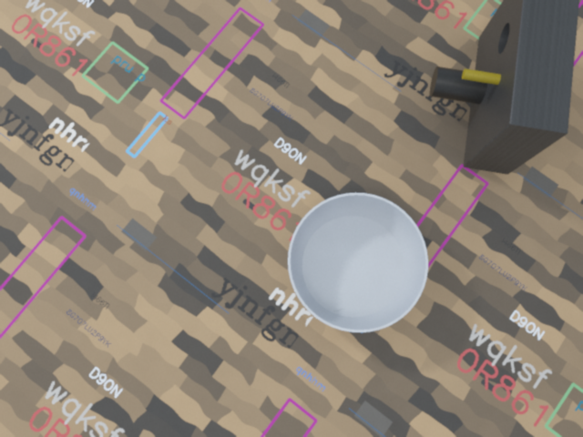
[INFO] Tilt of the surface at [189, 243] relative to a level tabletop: 0 degrees
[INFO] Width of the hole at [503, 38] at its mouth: 15 mm
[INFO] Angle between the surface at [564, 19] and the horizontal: 0 degrees
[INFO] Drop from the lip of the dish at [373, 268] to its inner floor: 24 mm
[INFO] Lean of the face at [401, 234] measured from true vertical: 25 degrees
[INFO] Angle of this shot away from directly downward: 10 degrees
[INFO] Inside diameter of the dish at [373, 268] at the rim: 69 mm
